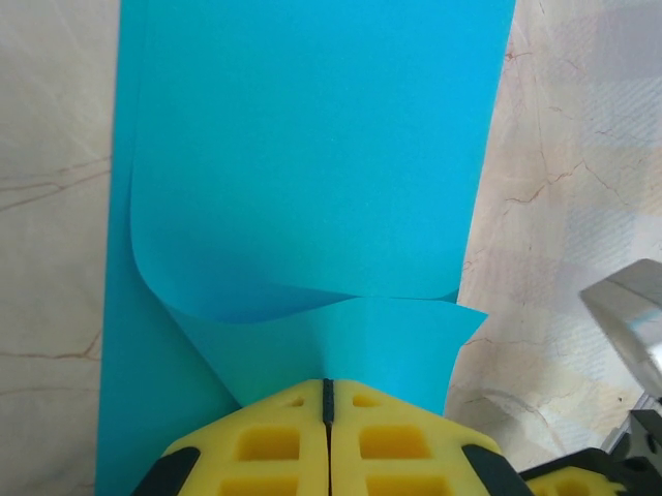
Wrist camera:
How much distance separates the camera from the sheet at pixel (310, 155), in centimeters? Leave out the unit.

7.8

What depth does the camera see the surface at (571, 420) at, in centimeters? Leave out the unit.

25.2

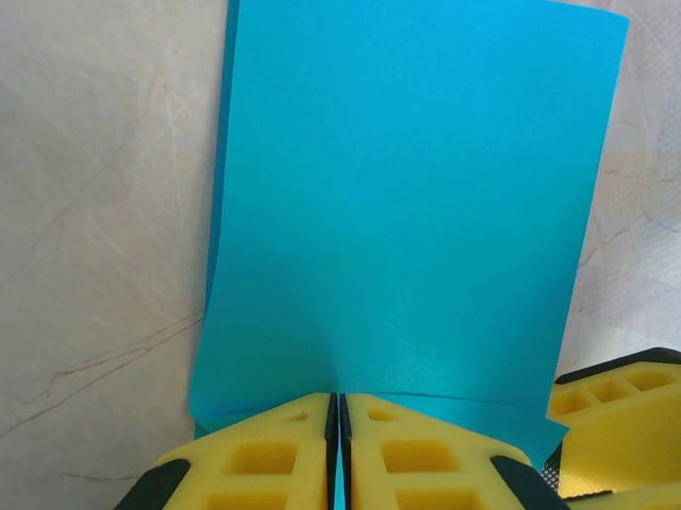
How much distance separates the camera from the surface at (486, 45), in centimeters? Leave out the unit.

9.2

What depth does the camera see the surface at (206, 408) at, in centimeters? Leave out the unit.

7.6

